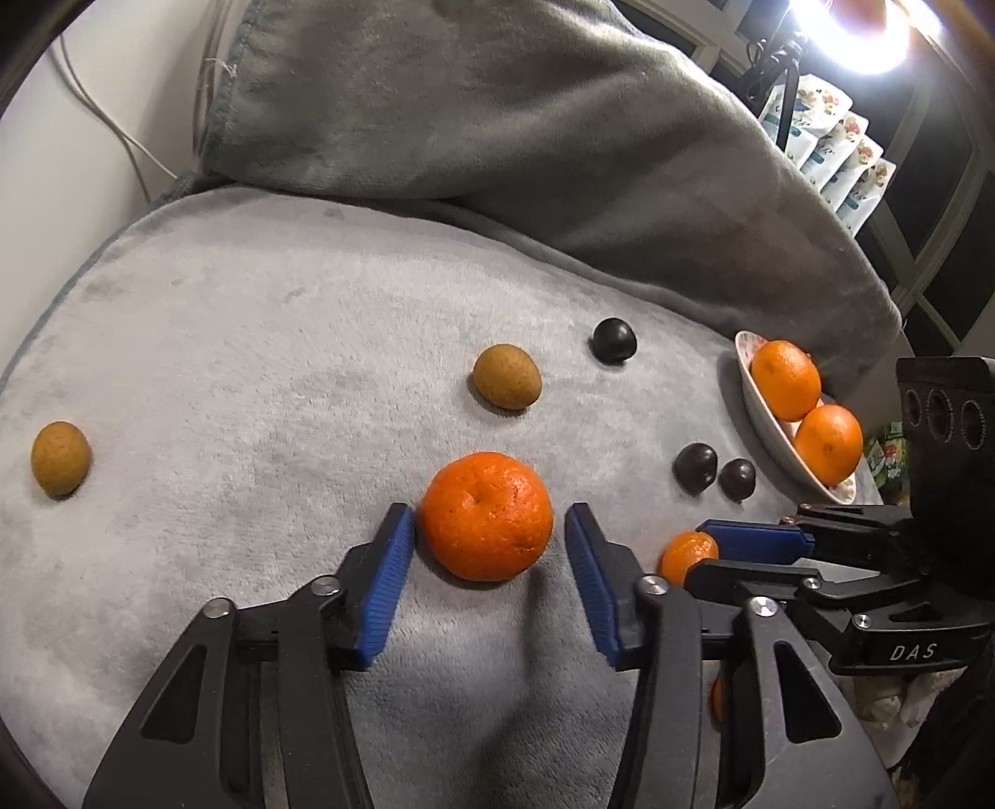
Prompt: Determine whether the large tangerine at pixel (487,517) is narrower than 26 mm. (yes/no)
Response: no

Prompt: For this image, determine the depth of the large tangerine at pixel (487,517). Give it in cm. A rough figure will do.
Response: about 10 cm

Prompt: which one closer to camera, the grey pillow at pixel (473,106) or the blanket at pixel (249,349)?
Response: the blanket

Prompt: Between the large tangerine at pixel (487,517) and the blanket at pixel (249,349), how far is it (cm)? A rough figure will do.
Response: about 12 cm

